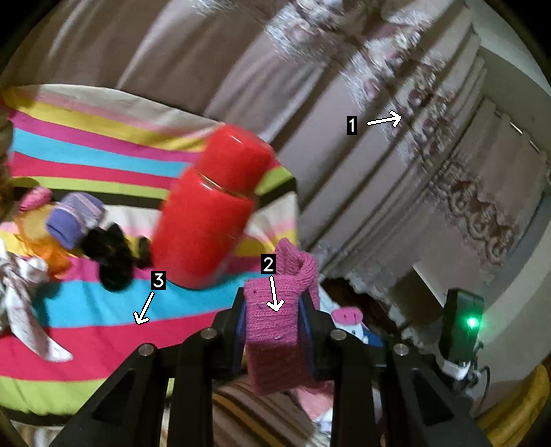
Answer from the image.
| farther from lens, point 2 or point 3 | point 3 |
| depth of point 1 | 67.2 cm |
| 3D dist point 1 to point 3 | 104.0 cm |
